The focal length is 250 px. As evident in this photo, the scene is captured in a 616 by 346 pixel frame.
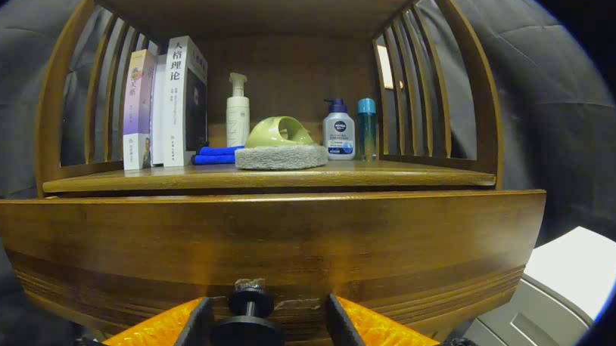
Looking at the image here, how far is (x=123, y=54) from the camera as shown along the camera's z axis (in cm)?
33.3

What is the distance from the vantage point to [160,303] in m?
0.13

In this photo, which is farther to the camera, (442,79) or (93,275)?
(442,79)

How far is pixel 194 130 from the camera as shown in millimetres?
406

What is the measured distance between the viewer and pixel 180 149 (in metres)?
0.34

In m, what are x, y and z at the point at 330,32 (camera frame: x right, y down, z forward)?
(0.069, -0.407, 0.528)

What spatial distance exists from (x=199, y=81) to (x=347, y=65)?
1.135ft

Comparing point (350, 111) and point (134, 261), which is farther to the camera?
point (350, 111)

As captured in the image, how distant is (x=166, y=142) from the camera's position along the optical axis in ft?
1.12

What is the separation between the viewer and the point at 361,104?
47.5 centimetres

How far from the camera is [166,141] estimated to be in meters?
0.34

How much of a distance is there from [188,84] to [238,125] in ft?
0.41

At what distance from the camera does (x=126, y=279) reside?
0.404 feet

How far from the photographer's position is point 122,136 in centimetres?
30.8

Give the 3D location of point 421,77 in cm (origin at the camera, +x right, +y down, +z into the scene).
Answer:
(20.0, -19.5, 36.9)

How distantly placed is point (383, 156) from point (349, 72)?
24.6 centimetres

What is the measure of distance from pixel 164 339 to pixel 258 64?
0.60 metres

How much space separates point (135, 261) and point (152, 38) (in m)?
0.61

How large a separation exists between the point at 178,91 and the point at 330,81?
1.138ft

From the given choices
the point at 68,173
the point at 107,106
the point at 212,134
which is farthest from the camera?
the point at 212,134

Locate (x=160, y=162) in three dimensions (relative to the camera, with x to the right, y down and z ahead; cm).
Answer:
(-24.0, -2.7, 35.8)

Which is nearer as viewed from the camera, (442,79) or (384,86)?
(442,79)

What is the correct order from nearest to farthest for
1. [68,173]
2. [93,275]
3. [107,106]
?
[93,275] → [68,173] → [107,106]
